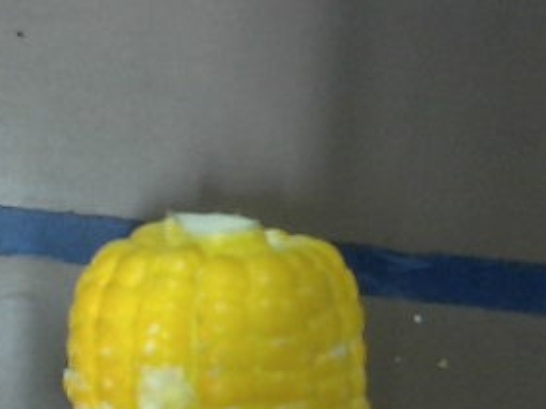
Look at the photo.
true distance the point at (211, 220) to the point at (20, 174)	5.6 cm
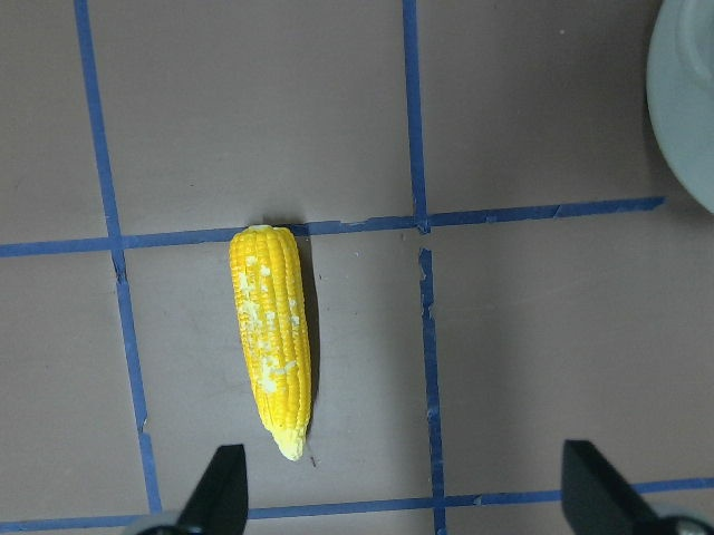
true distance the point at (123, 74) to the point at (609, 85)	34.9 cm
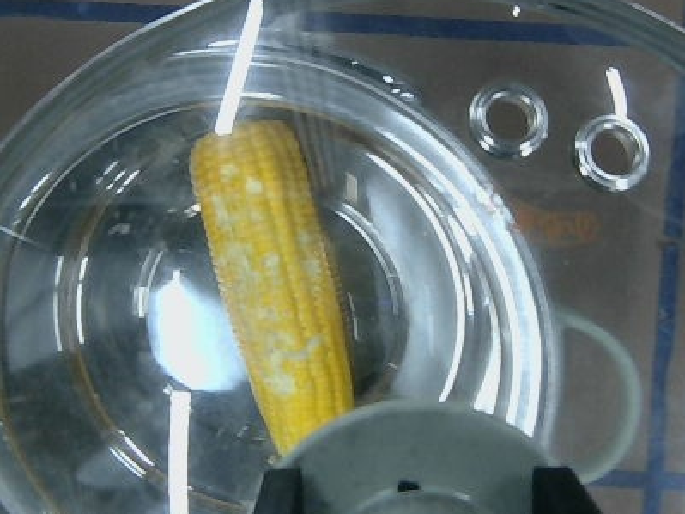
true distance the point at (103, 155) to the point at (339, 349)	15.0 cm
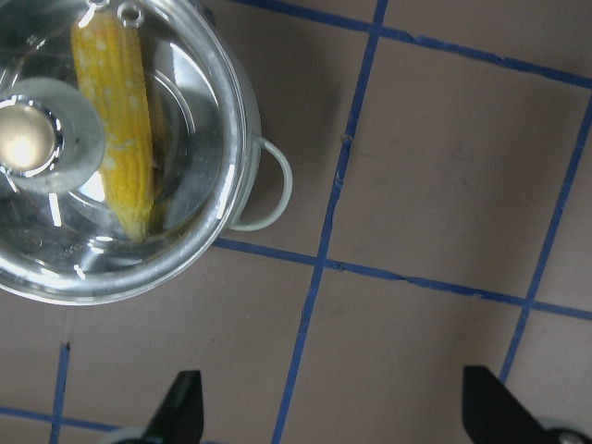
true distance the point at (567, 153) to the point at (504, 249)	11.8 cm
